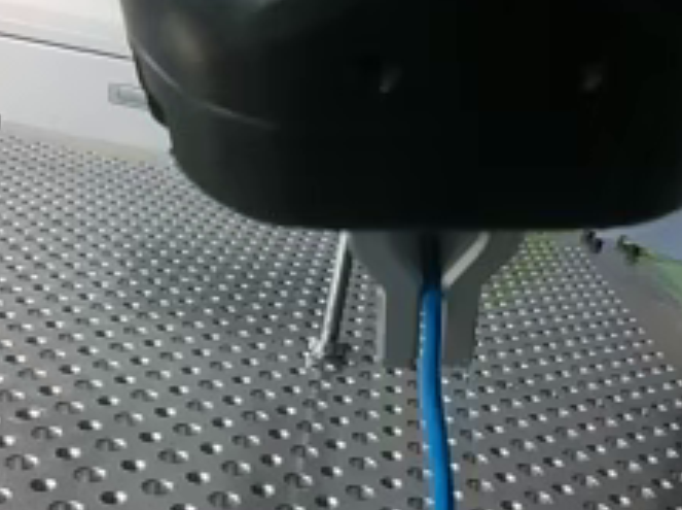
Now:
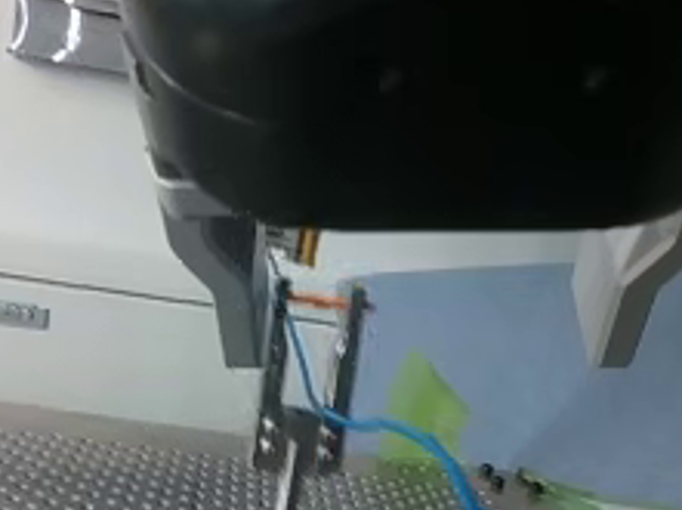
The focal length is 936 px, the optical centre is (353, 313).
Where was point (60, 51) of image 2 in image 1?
out of view
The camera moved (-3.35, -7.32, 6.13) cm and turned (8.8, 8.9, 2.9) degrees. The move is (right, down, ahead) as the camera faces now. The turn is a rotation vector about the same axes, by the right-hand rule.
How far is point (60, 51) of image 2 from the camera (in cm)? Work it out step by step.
In image 1: out of view, so can't triangulate
Depth ≈ 131.2 cm
